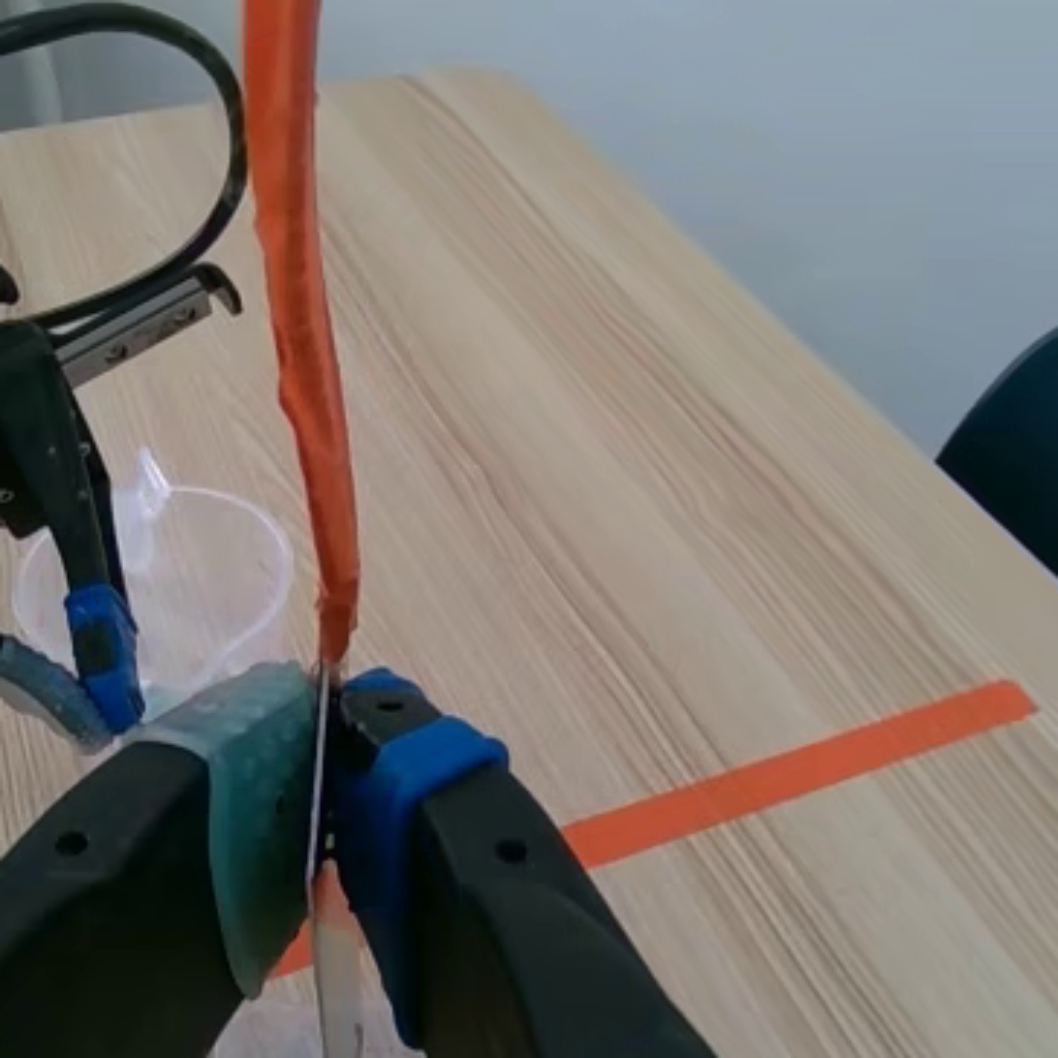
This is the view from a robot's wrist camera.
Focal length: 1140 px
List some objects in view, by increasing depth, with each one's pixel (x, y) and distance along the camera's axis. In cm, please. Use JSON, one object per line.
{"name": "orange tape strip", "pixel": [614, 835], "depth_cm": 42.4}
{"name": "clear plastic cup", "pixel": [207, 574], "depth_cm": 42.7}

